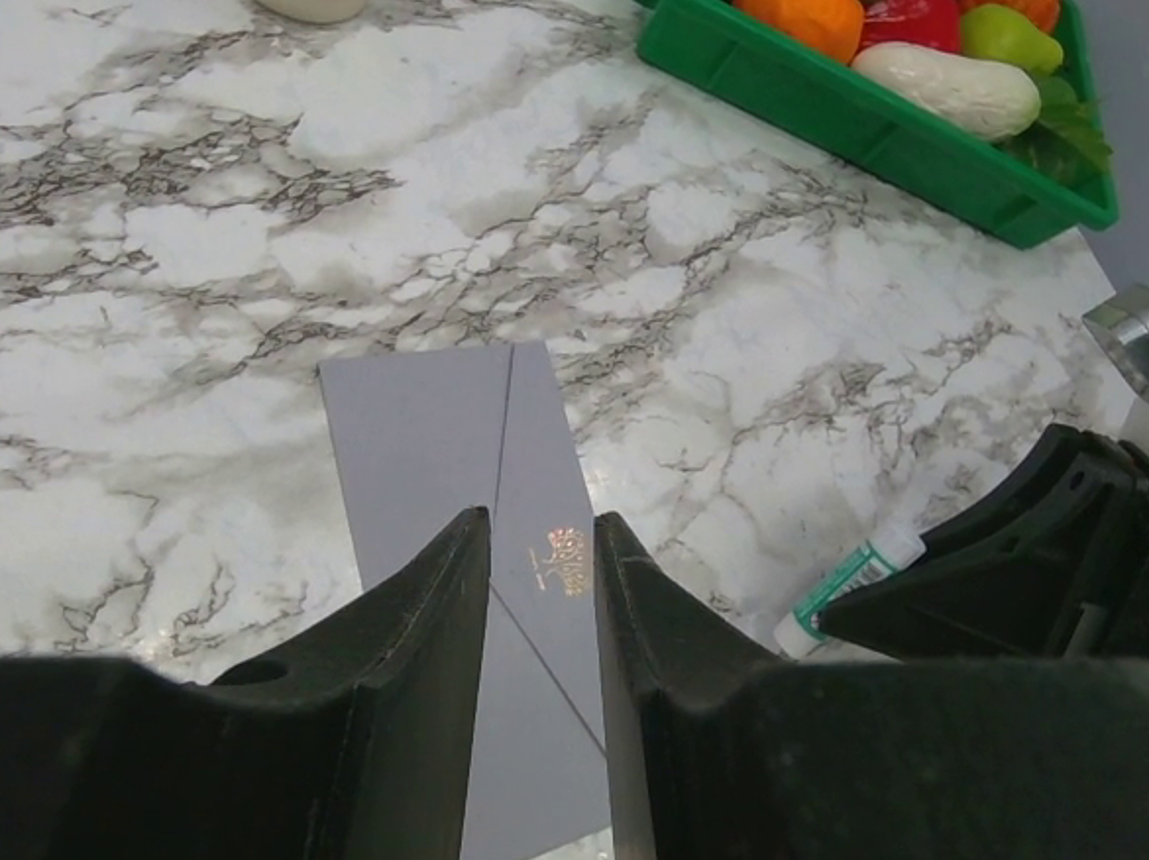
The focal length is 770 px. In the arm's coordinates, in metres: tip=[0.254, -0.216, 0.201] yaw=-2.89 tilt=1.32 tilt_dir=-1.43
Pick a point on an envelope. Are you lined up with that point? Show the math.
Envelope: at (438, 432)
Spot straight below the gripper: (373, 657)
Gap right in the image: about 0.018 m
Gap up in the image: about 0.099 m
Image right, in the arm's axes = (cos(yaw), sin(yaw)) = (cos(-2.89), sin(-2.89)) = (-0.969, -0.249)
Image up, in the arm's axes = (-sin(yaw), cos(yaw)) = (0.249, -0.969)
Move = gap right * image right + gap up * image up = 0.018 * (-0.969, -0.249) + 0.099 * (0.249, -0.969) = (0.007, -0.100) m
Goal = tip + move = (0.254, -0.216) + (0.007, -0.100) = (0.261, -0.316) m
Distance to move = sqrt(0.007^2 + (-0.100)^2) = 0.100 m
Lined up (within 0.02 m)? 0.100 >= 0.02, so no
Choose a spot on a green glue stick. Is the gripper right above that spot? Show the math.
Green glue stick: at (892, 546)
Spot straight below the gripper: (373, 657)
Gap right in the image: about 0.190 m
Gap up in the image: about 0.042 m
Image right, in the arm's axes = (cos(yaw), sin(yaw)) = (cos(-2.89), sin(-2.89)) = (-0.969, -0.249)
Image up, in the arm's axes = (-sin(yaw), cos(yaw)) = (0.249, -0.969)
Move = gap right * image right + gap up * image up = 0.190 * (-0.969, -0.249) + 0.042 * (0.249, -0.969) = (-0.174, -0.088) m
Goal = tip + move = (0.254, -0.216) + (-0.174, -0.088) = (0.080, -0.304) m
Distance to move = sqrt((-0.174)^2 + (-0.088)^2) = 0.195 m
Lined up (within 0.02 m)? 0.195 >= 0.02, so no
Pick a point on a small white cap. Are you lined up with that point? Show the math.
Small white cap: at (792, 639)
Spot straight below the gripper: (373, 657)
Gap right in the image: about 0.178 m
Gap up in the image: about 0.012 m
Image right, in the arm's axes = (cos(yaw), sin(yaw)) = (cos(-2.89), sin(-2.89)) = (-0.969, -0.249)
Image up, in the arm's axes = (-sin(yaw), cos(yaw)) = (0.249, -0.969)
Move = gap right * image right + gap up * image up = 0.178 * (-0.969, -0.249) + 0.012 * (0.249, -0.969) = (-0.169, -0.056) m
Goal = tip + move = (0.254, -0.216) + (-0.169, -0.056) = (0.085, -0.272) m
Distance to move = sqrt((-0.169)^2 + (-0.056)^2) = 0.178 m
Lined up (within 0.02 m)? 0.178 >= 0.02, so no
